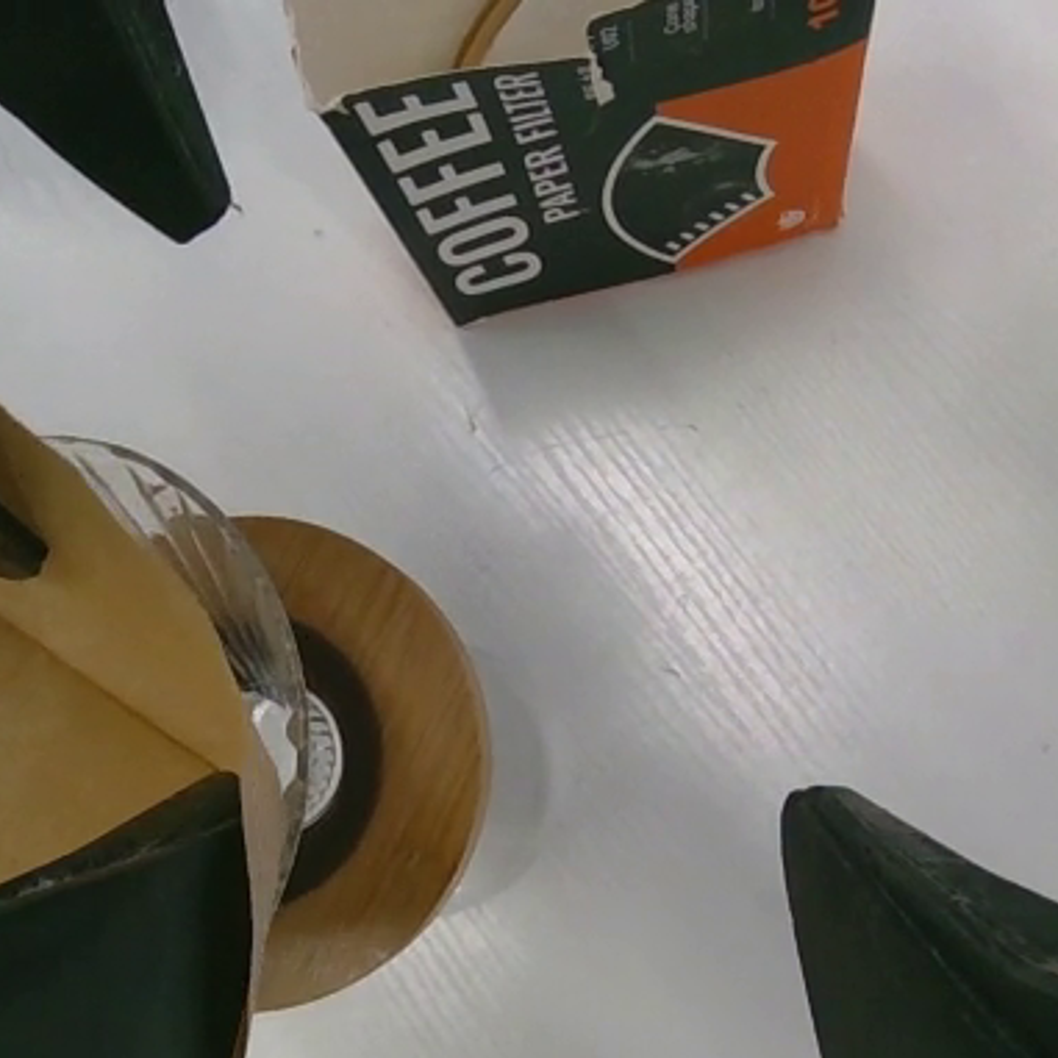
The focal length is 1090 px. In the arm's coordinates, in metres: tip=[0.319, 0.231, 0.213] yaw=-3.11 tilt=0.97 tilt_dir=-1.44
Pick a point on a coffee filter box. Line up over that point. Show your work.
Coffee filter box: at (548, 151)
Where the gripper would land: (629, 776)
Error right in the image ≈ -0.015 m
Error up in the image ≈ 0.164 m
Image right, in the arm's axes = (cos(yaw), sin(yaw)) = (cos(-3.11), sin(-3.11)) = (-1.000, -0.032)
Image up, in the arm's axes = (-sin(yaw), cos(yaw)) = (0.032, -1.000)
Move = error right × image right + error up × image up = -0.015 × (-1.000, -0.032) + 0.164 × (0.032, -1.000) = (0.020, -0.164) m
Goal = tip + move = (0.319, 0.231) + (0.020, -0.164) = (0.339, 0.067) m
Distance to move = √(0.020² + (-0.164)²) = 0.165 m
Already lined up (within 0.02 m)? 0.165 ≥ 0.02, so no
